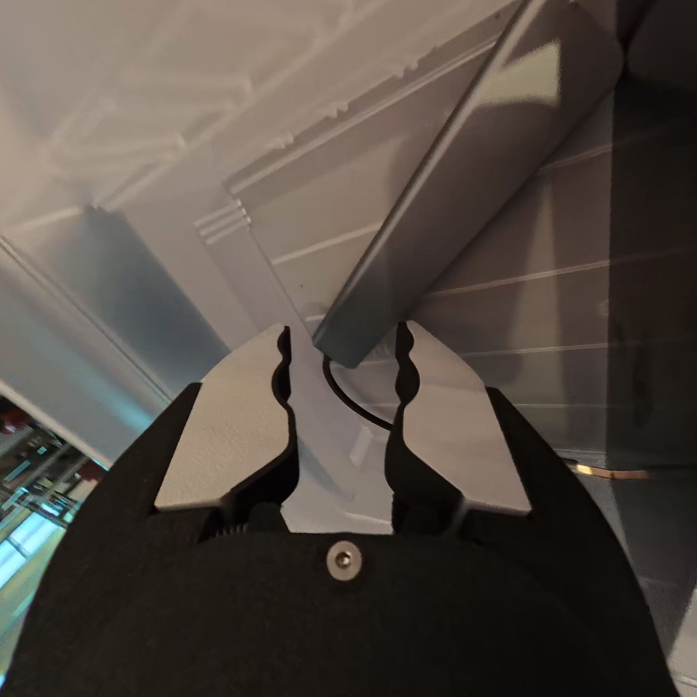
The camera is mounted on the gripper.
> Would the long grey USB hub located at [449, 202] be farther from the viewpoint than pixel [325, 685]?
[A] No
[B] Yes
B
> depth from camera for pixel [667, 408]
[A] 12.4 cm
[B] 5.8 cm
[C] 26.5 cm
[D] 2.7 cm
A
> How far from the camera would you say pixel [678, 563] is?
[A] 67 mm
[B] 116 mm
B
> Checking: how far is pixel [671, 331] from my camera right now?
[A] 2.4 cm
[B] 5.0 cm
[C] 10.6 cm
C
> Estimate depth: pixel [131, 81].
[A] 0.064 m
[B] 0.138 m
A
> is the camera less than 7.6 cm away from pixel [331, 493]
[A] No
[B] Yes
A
